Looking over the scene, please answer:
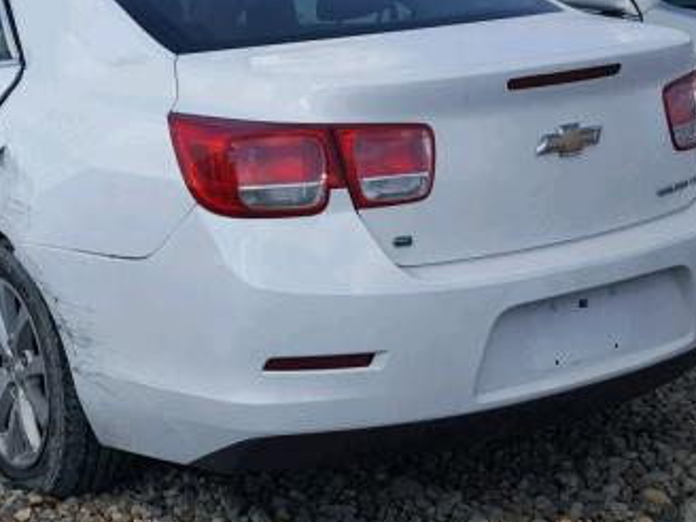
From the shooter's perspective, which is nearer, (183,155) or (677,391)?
(183,155)

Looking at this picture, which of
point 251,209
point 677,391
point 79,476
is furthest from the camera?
point 677,391

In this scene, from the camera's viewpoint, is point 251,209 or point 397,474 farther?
point 397,474

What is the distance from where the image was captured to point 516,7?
4.04 m

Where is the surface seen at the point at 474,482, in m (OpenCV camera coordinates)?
(0.34, 0.59, 3.97)

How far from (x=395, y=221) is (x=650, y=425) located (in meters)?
1.53

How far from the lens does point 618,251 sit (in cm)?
344

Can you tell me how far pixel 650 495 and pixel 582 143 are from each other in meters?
1.03

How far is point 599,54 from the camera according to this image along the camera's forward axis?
3.48 metres

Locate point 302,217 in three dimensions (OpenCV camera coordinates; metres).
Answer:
(-0.10, -0.09, 3.11)

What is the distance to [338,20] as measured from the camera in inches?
149

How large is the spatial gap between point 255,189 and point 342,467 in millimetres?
1191

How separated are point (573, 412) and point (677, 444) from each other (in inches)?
34.1

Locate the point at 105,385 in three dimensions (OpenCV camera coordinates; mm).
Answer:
(-568, 291, 3408)

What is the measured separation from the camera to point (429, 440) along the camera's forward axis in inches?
129

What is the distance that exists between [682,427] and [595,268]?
115 cm

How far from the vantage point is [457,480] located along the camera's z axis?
397 centimetres

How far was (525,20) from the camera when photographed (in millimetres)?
3871

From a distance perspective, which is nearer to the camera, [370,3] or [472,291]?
[472,291]

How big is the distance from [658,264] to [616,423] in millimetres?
967

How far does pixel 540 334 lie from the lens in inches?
132

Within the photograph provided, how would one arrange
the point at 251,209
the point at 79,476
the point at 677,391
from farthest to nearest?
the point at 677,391
the point at 79,476
the point at 251,209

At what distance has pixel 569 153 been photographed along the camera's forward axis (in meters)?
3.38
